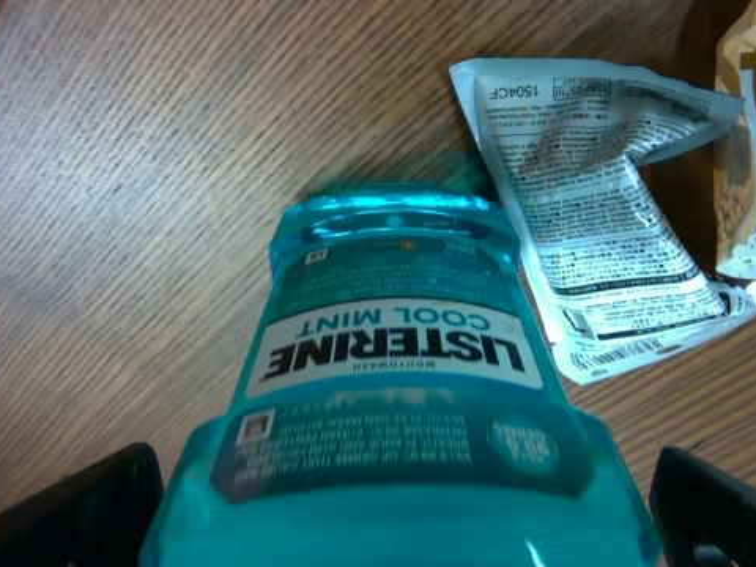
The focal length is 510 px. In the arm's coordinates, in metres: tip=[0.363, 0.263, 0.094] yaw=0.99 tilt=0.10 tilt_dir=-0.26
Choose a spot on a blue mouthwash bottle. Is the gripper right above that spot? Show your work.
Blue mouthwash bottle: at (402, 451)
Where the gripper would land: (398, 233)
Error right in the picture ≈ -0.001 m
Error up in the picture ≈ 0.017 m (measured in the arm's xy plane; from this camera angle, the point appears below the landing spot)
Picture right, in the arm's axes = (cos(yaw), sin(yaw)) = (cos(0.99), sin(0.99)) = (0.549, 0.836)
Picture up, in the arm's axes = (-sin(yaw), cos(yaw)) = (-0.836, 0.549)
Move = error right * picture right + error up * picture up = -0.001 * (0.549, 0.836) + 0.017 * (-0.836, 0.549) = (-0.015, 0.008) m
Target = tip + move = (0.363, 0.263) + (-0.015, 0.008) = (0.348, 0.271) m
Distance to move = sqrt((-0.015)^2 + 0.008^2) = 0.017 m
Lined up (within 0.02 m)? 0.017 < 0.02, so yes
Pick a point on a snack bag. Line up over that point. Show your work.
Snack bag: at (574, 118)
Where the gripper would land: (398, 233)
Error right in the picture ≈ 0.050 m
Error up in the picture ≈ 0.045 m
Picture right, in the arm's axes = (cos(yaw), sin(yaw)) = (cos(0.99), sin(0.99)) = (0.549, 0.836)
Picture up, in the arm's axes = (-sin(yaw), cos(yaw)) = (-0.836, 0.549)
Move = error right * picture right + error up * picture up = 0.050 * (0.549, 0.836) + 0.045 * (-0.836, 0.549) = (-0.010, 0.067) m
Target = tip + move = (0.363, 0.263) + (-0.010, 0.067) = (0.353, 0.330) m
Distance to move = sqrt((-0.010)^2 + 0.067^2) = 0.068 m
Lined up already (within 0.02 m)? 0.068 >= 0.02, so no
